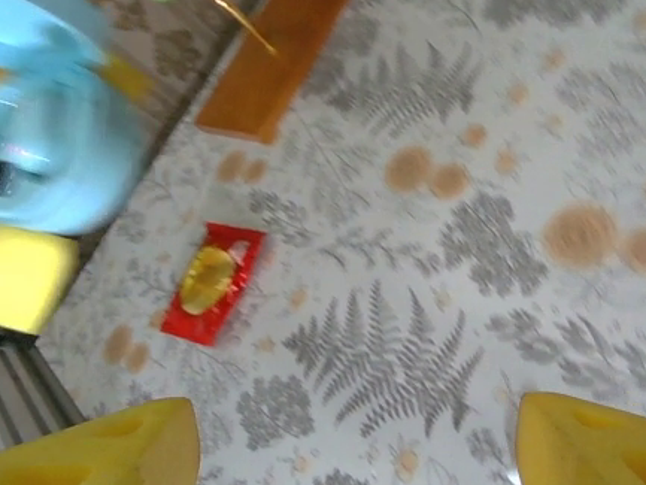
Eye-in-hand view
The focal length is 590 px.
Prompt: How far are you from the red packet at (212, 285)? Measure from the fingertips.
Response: 41.6 centimetres.

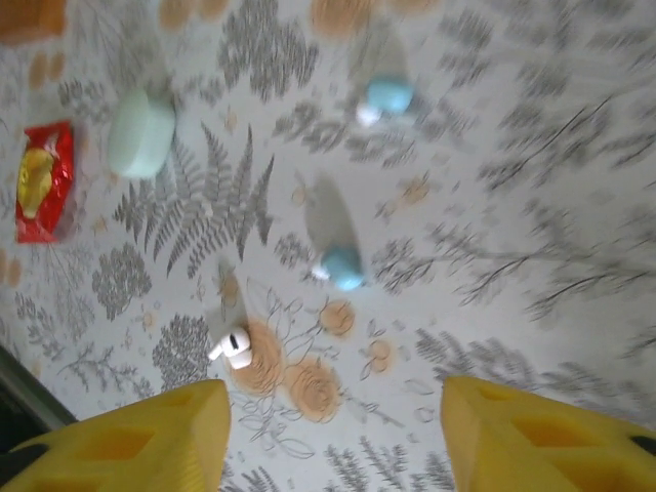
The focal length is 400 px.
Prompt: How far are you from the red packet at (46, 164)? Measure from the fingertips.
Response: 35.6 centimetres.

